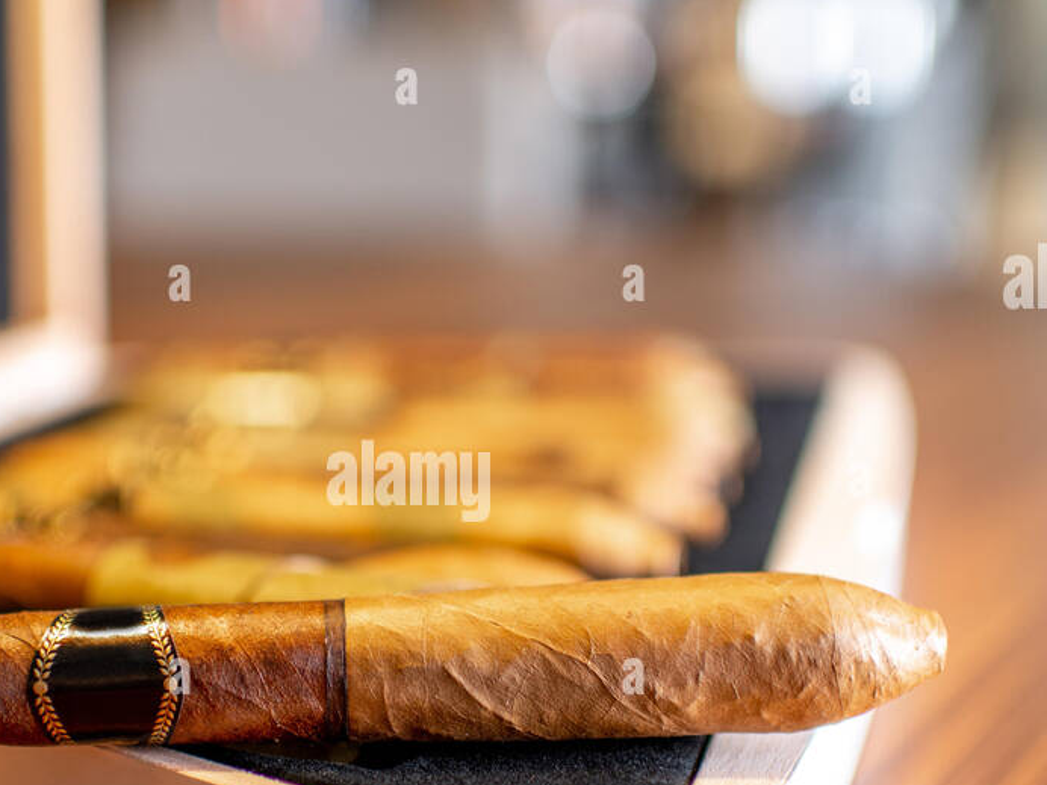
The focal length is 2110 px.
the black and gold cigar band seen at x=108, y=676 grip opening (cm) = 1.9
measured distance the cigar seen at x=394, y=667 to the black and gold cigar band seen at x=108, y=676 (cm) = 3.7
